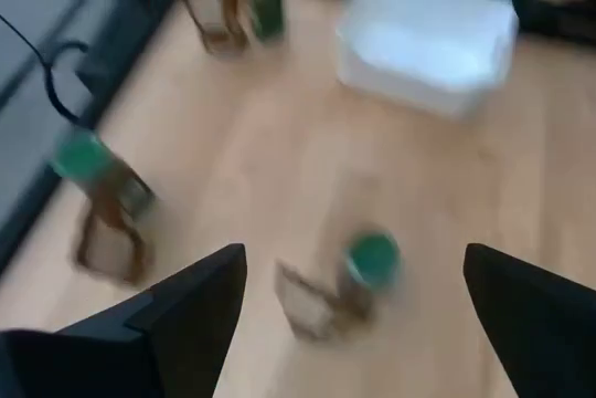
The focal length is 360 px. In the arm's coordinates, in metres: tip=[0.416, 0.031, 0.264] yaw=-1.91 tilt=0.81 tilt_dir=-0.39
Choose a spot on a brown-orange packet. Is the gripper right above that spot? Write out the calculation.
Brown-orange packet: at (304, 306)
Going straight down, the gripper lands at: (319, 343)
Offset right in the image ~ -0.016 m
Offset up in the image ~ 0.020 m
Image right, in the arm's axes = (cos(yaw), sin(yaw)) = (cos(-1.91), sin(-1.91)) = (-0.333, -0.943)
Image up, in the arm's axes = (-sin(yaw), cos(yaw)) = (0.943, -0.333)
Move = offset right * image right + offset up * image up = -0.016 * (-0.333, -0.943) + 0.020 * (0.943, -0.333) = (0.024, 0.008) m
New position = tip + move = (0.416, 0.031) + (0.024, 0.008) = (0.440, 0.039) m
Length of the move = sqrt(0.024**2 + 0.008**2) = 0.025 m
Lined up (within 0.02 m)? 0.025 >= 0.02, so no
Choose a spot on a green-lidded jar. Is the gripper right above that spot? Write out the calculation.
Green-lidded jar: at (373, 257)
Going straight down, the gripper lands at: (319, 343)
Offset right in the image ~ 0.037 m
Offset up in the image ~ 0.053 m
Image right, in the arm's axes = (cos(yaw), sin(yaw)) = (cos(-1.91), sin(-1.91)) = (-0.333, -0.943)
Image up, in the arm's axes = (-sin(yaw), cos(yaw)) = (0.943, -0.333)
Move = offset right * image right + offset up * image up = 0.037 * (-0.333, -0.943) + 0.053 * (0.943, -0.333) = (0.038, -0.053) m
New position = tip + move = (0.416, 0.031) + (0.038, -0.053) = (0.454, -0.022) m
Length of the move = sqrt(0.038**2 + (-0.053)**2) = 0.065 m
Lined up (within 0.02 m)? 0.065 >= 0.02, so no
